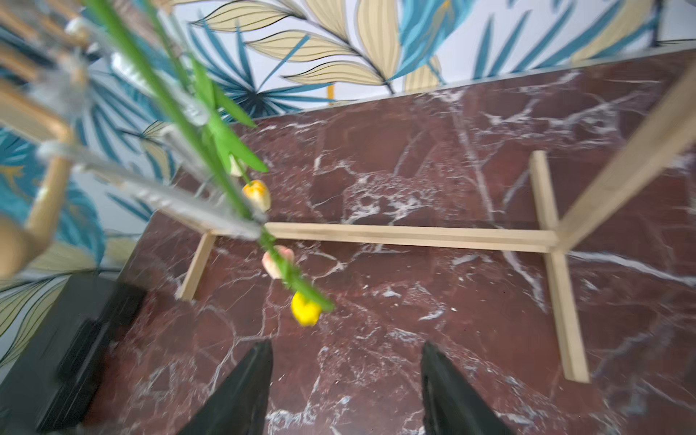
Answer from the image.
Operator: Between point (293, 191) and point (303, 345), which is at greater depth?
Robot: Point (293, 191) is farther.
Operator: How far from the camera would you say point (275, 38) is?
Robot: Around 53.1 centimeters.
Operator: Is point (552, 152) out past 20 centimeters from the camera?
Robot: Yes.
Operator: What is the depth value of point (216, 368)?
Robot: Depth: 40.2 centimeters.
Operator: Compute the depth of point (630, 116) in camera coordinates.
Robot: Depth: 35.8 centimeters.
